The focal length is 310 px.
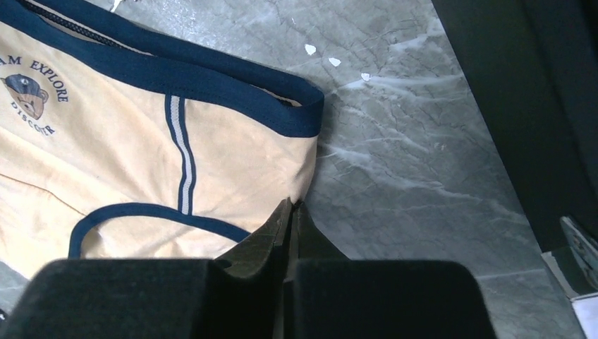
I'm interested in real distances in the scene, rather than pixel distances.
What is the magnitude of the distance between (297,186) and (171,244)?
0.097m

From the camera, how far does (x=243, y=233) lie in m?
0.165

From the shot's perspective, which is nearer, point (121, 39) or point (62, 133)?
point (121, 39)

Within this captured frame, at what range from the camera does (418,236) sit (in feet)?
0.476

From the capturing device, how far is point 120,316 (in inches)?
1.17

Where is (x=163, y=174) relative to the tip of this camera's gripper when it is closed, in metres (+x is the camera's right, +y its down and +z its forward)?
(-0.068, -0.015, 0.012)

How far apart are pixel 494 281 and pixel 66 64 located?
231mm

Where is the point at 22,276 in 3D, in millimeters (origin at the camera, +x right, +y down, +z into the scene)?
(-226, 87, 243)

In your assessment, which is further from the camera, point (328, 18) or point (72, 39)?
point (72, 39)

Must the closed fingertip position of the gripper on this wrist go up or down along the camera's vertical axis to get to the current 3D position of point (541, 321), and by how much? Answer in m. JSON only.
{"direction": "down", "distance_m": 0.057}

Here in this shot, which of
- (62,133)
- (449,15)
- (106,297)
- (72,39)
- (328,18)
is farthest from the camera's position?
(62,133)

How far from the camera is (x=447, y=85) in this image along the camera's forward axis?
0.114 meters

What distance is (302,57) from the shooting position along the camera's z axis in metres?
0.122

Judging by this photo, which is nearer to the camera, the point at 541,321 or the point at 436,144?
the point at 436,144

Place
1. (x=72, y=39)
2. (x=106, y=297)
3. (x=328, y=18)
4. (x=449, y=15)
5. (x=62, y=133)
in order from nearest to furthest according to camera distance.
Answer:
(x=106, y=297) < (x=449, y=15) < (x=328, y=18) < (x=72, y=39) < (x=62, y=133)

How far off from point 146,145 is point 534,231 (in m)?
0.185

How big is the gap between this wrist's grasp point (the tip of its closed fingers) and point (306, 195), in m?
0.009

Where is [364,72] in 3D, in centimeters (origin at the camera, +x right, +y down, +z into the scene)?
(2.3, -3.7, 11.9)

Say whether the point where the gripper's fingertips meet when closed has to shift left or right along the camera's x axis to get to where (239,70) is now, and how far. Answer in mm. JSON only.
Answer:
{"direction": "left", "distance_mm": 22}

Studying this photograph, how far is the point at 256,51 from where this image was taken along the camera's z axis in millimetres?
125

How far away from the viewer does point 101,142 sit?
160 millimetres

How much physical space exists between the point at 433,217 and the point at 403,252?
25 mm

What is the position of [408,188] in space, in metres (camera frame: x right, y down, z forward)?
(0.046, 0.009, 0.136)

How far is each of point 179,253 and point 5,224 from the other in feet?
0.449

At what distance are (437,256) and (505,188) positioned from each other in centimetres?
4.5

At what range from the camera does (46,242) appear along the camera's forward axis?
0.212m

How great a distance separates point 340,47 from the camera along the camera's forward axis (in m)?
0.117
